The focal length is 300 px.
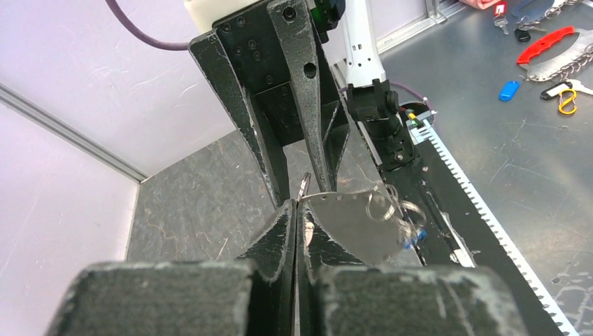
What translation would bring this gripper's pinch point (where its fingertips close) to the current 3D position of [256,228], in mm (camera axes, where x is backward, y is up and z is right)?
(-521, -113, -96)

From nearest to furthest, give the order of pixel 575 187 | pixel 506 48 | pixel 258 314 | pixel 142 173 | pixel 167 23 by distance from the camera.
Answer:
pixel 258 314, pixel 575 187, pixel 506 48, pixel 167 23, pixel 142 173

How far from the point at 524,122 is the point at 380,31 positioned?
437 mm

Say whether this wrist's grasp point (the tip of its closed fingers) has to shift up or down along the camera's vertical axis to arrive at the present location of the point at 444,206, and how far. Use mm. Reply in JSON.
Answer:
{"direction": "down", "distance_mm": 45}

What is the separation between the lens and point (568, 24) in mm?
592

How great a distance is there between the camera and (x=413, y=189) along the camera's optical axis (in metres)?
0.56

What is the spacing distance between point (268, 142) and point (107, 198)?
2.902ft

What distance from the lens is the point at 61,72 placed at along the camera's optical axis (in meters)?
0.73

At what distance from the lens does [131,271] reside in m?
0.03

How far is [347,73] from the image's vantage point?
53.3cm

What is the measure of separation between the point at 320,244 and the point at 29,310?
802mm

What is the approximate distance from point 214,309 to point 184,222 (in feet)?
2.70

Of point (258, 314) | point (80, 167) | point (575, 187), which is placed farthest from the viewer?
point (80, 167)

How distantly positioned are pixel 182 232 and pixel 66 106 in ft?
1.51

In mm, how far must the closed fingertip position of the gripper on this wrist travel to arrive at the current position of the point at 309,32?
99

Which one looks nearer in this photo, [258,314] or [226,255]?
[258,314]

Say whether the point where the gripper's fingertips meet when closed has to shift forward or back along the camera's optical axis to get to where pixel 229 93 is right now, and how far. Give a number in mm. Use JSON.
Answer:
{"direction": "forward", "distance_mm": 37}

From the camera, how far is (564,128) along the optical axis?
492 millimetres

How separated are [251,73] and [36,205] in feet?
2.58

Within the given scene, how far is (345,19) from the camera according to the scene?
1.637ft

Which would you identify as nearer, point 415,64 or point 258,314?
point 258,314

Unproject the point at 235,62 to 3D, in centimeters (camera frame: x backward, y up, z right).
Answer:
(-19.1, 6.7, -4.2)

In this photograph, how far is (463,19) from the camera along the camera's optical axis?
0.73m

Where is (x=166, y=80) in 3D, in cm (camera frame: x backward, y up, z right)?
(-79.6, 23.3, -35.8)

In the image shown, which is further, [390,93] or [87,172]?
[87,172]

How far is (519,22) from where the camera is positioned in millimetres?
645

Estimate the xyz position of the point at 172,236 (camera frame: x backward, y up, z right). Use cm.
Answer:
(-78.0, -17.6, -33.4)
